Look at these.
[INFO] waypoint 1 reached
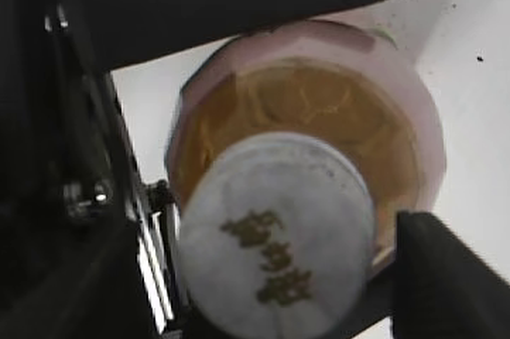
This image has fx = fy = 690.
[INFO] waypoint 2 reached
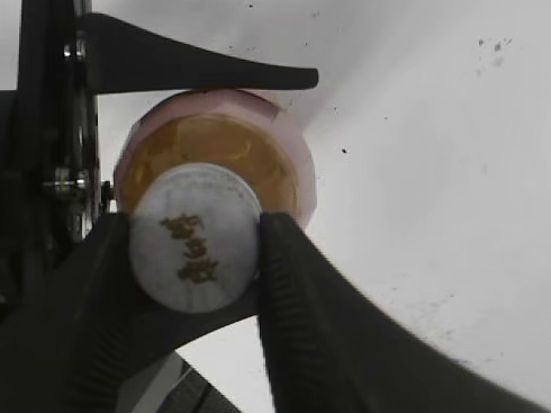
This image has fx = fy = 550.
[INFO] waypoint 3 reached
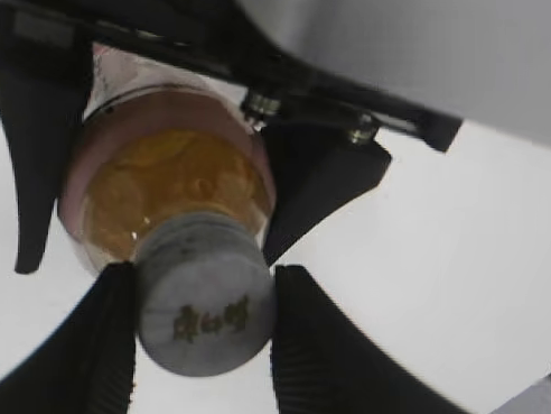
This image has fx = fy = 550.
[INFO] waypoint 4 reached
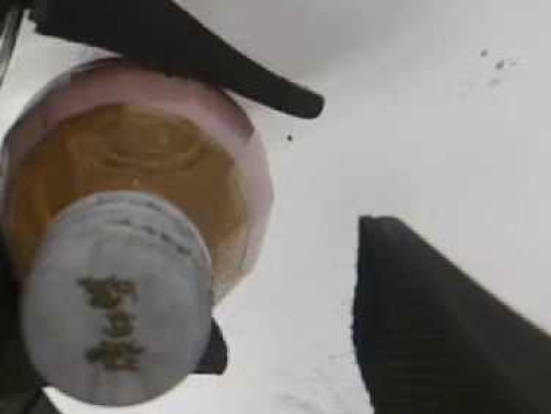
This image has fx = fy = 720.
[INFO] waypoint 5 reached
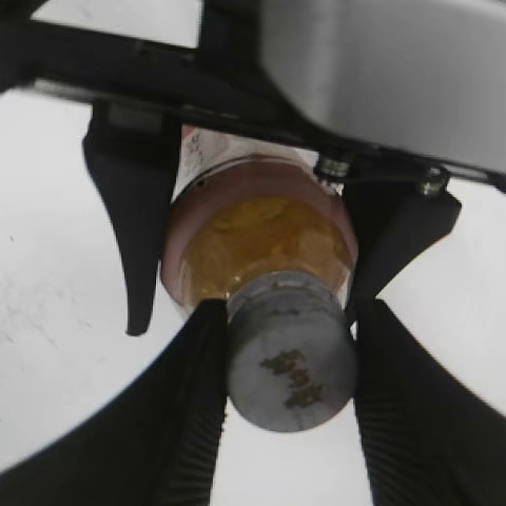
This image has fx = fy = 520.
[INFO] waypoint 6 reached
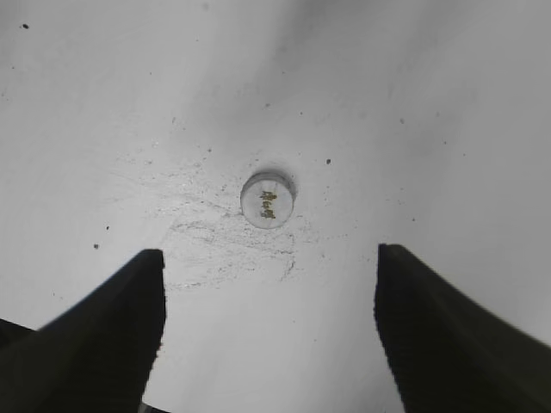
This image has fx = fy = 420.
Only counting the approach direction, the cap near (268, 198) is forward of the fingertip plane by 4 inches.
